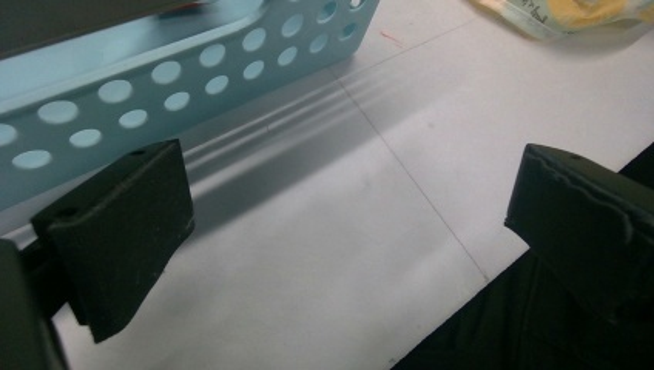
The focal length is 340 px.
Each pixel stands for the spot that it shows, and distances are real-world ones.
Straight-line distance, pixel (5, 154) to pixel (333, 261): 4 inches.
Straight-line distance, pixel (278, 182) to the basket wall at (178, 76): 2 inches.
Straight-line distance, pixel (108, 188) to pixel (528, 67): 8 inches.
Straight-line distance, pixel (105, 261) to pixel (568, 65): 9 inches.
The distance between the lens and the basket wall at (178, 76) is 4 inches.
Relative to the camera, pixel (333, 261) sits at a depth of 5 inches.
